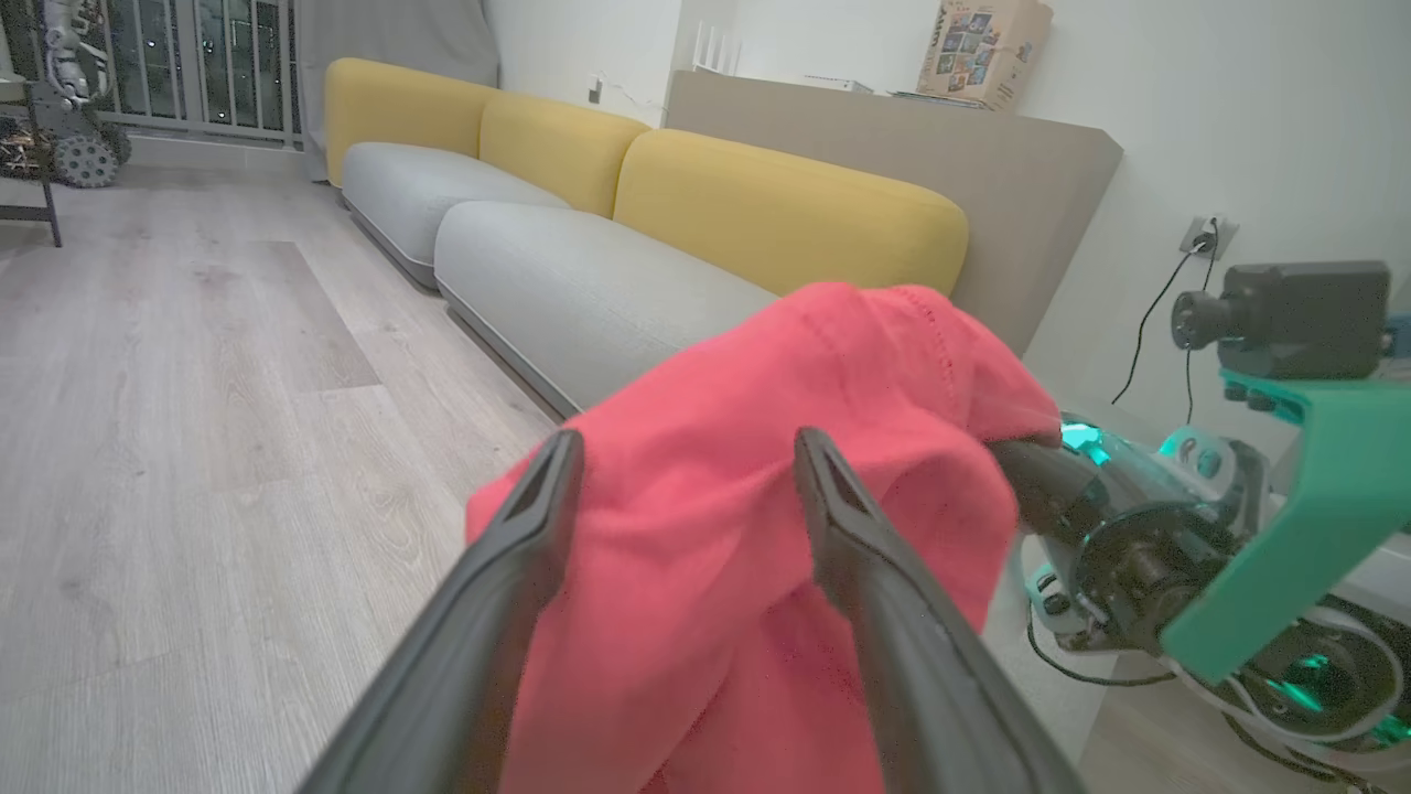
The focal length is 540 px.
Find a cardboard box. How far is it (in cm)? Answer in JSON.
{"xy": [984, 50], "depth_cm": 136.2}
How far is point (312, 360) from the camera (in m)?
1.233
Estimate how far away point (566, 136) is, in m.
2.031
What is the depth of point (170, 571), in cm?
68.2
